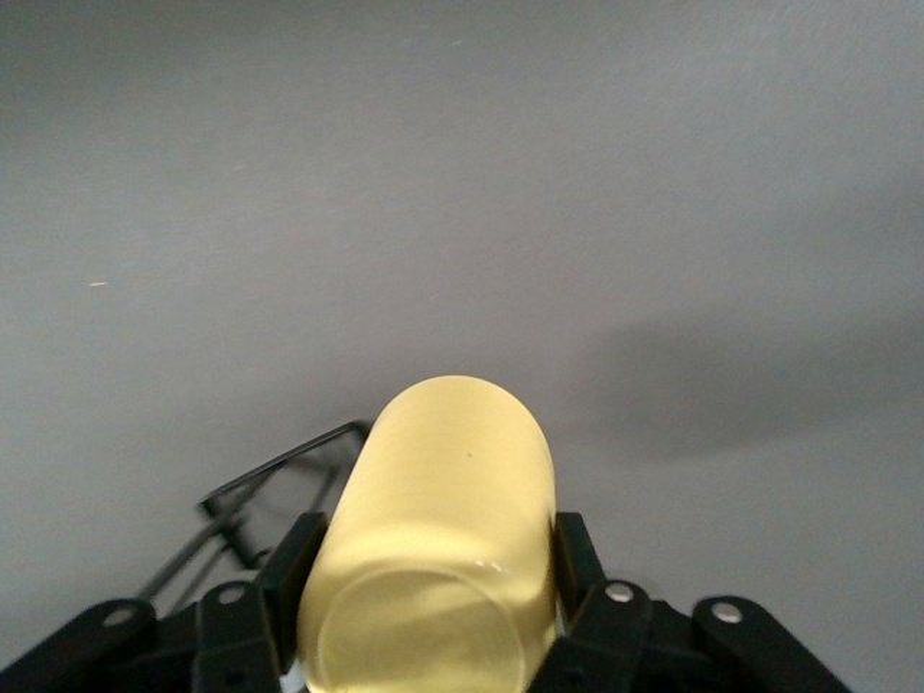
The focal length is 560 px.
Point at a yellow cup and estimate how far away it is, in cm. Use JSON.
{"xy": [441, 506], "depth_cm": 12.2}
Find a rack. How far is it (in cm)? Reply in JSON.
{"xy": [276, 484], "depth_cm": 37.7}
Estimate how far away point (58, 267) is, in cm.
35.7
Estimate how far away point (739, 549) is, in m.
0.34
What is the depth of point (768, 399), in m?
0.32
